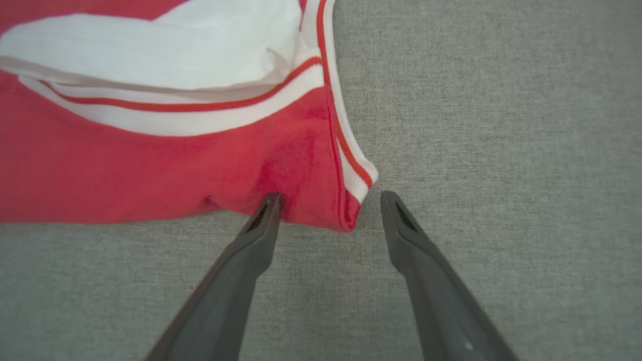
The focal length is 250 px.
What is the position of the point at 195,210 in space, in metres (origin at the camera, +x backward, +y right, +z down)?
(-0.114, -0.058, 0.014)

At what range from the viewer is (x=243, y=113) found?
114mm

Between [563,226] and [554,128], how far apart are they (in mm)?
46

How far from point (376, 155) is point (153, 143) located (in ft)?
0.35

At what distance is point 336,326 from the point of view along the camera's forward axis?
104 millimetres

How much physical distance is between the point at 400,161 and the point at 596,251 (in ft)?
0.31

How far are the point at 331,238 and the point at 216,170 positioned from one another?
60mm

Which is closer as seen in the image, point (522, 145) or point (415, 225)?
point (415, 225)

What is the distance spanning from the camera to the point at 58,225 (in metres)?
0.12

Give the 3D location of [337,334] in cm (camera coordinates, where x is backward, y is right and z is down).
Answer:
(-10.4, 0.7, 6.5)

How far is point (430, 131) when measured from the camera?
116 millimetres

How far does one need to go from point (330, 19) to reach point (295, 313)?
0.14 meters

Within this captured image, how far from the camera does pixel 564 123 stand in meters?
0.11

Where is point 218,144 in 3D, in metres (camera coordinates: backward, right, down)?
(-0.114, -0.047, -0.016)

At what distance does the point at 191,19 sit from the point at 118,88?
0.05m

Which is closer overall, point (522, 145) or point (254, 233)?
point (254, 233)

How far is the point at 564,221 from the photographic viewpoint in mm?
105

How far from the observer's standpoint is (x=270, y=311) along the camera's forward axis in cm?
10.7

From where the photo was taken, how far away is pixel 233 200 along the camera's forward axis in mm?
110

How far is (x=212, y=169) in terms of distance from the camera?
0.11 m

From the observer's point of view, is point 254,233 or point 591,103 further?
point 591,103
